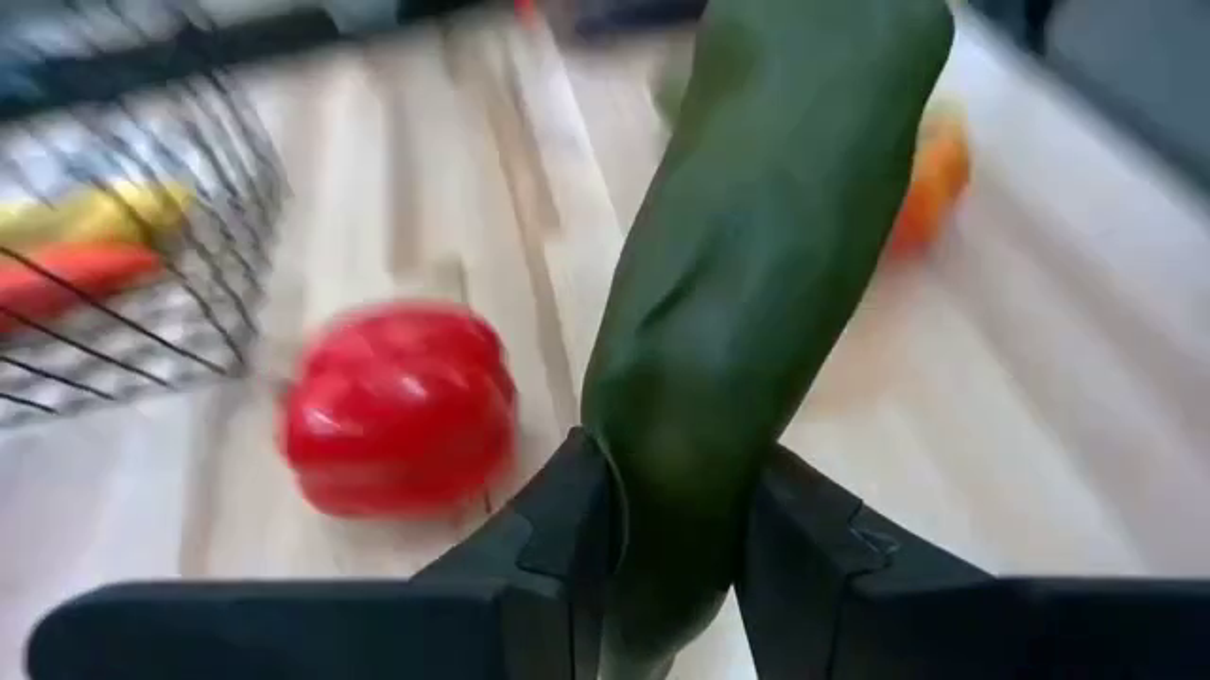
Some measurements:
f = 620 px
> Considering only the green cucumber and the red pepper at (401,397), is the red pepper at (401,397) in the foreground or the background?
the background
> Coming at the red pepper at (401,397) from the same side as the green cucumber: is that the right or left in the camera image?
right
> Would a camera move just long enough to touch the green cucumber be too short to touch the red pepper at (401,397)?
yes
> After applying np.flipud to the image, which would appear lower, the red pepper at (401,397) or the green cucumber?
the green cucumber
> If the green cucumber and the red pepper at (401,397) swapped places, would the green cucumber end up farther right in the picture?
no
